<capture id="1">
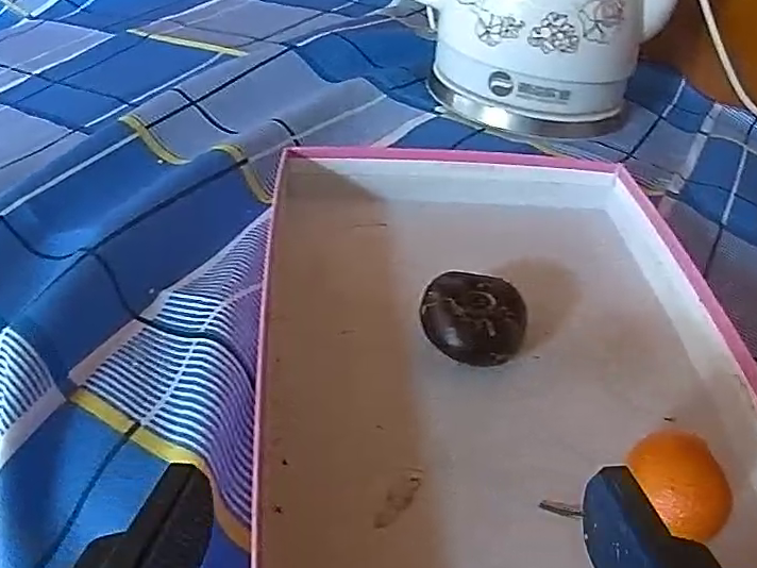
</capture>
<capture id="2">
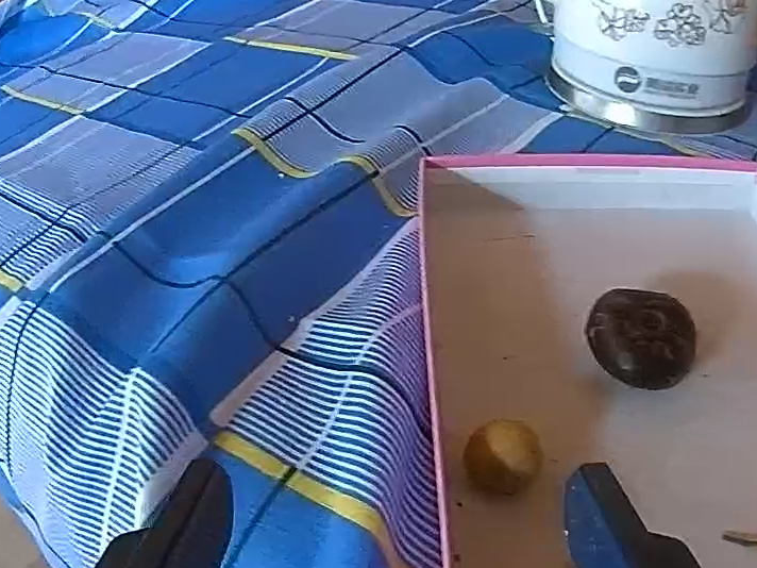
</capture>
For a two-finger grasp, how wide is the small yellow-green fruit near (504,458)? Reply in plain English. For the small yellow-green fruit near (504,458), the width is 2.5cm.
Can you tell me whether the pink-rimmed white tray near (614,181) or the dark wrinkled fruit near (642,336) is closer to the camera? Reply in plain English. Looking at the pink-rimmed white tray near (614,181) and the dark wrinkled fruit near (642,336), the camera sits closer to the dark wrinkled fruit.
